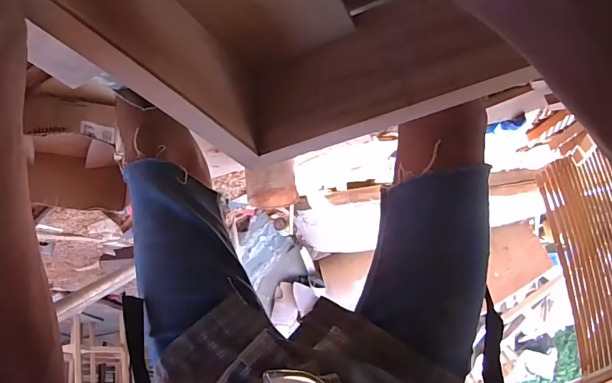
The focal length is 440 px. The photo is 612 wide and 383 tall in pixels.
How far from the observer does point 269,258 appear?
249.2cm

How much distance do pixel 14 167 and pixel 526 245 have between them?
2.909m

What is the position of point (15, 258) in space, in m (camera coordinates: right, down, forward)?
(-0.132, 0.033, 0.167)

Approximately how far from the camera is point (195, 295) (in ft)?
1.308

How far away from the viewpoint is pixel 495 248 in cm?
290.1

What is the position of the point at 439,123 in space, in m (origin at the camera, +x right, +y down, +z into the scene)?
(0.118, -0.057, 0.367)

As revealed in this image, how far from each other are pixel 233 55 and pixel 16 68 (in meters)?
0.199

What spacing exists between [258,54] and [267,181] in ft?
2.985

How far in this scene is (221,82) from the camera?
306mm

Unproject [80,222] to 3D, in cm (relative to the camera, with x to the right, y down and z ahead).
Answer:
(-93.1, 13.6, 164.9)

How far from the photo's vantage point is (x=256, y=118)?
0.349 meters

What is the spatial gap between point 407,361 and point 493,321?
107 millimetres

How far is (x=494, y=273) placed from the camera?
2.748 meters

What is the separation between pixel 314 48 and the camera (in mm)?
340

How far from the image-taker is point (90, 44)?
0.192m

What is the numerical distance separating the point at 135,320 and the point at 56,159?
2.729 feet

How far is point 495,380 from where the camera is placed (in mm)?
368

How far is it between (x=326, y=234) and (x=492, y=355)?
6.398 ft
